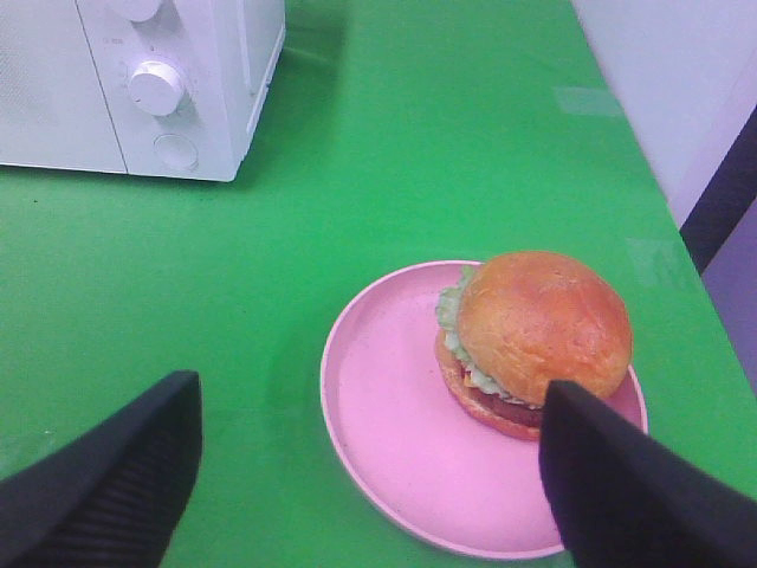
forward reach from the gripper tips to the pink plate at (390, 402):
22.8 centimetres
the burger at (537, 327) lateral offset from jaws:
right: 9.1 centimetres
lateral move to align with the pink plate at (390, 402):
right: 1.2 centimetres
